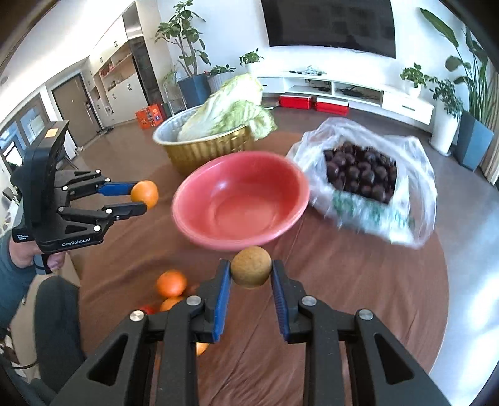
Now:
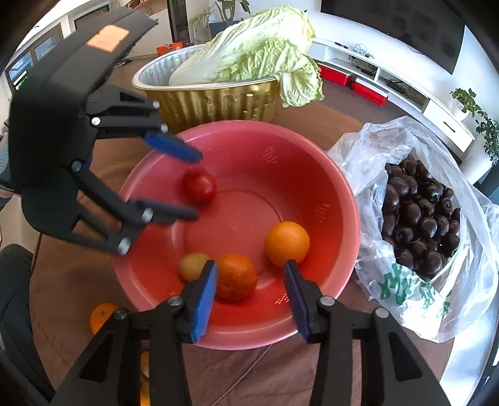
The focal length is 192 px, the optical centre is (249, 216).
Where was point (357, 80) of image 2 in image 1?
[318, 99]
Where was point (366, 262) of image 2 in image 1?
[319, 198]
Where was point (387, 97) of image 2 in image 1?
[347, 105]
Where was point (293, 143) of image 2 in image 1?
[264, 158]
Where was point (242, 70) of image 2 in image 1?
[226, 124]
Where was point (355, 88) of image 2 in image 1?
[318, 107]
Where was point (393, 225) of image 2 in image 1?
[341, 184]
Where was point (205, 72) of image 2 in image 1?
[205, 129]
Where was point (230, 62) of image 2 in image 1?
[218, 121]
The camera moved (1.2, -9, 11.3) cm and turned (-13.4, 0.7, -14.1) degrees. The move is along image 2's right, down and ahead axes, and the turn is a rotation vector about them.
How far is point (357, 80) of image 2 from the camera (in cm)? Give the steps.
Match in image 1: (318, 99)
Lens distortion: too large to triangulate
Estimated depth ≈ 122.3 cm
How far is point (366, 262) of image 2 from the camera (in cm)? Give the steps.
Match in image 1: (319, 198)
Lens distortion: too large to triangulate
Estimated depth ≈ 12.0 cm
